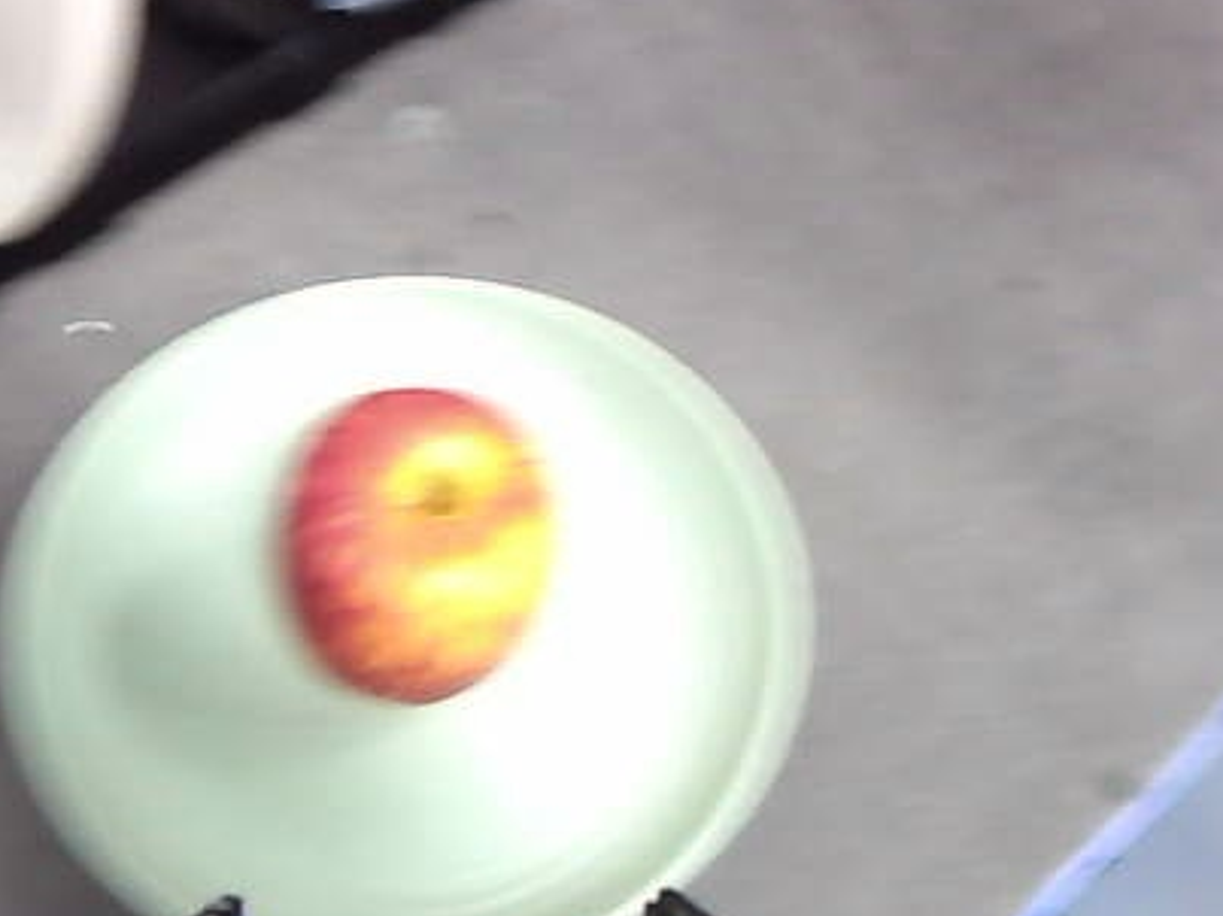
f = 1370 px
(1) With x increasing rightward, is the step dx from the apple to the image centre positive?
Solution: Yes
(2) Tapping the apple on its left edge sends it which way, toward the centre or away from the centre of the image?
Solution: Toward the centre
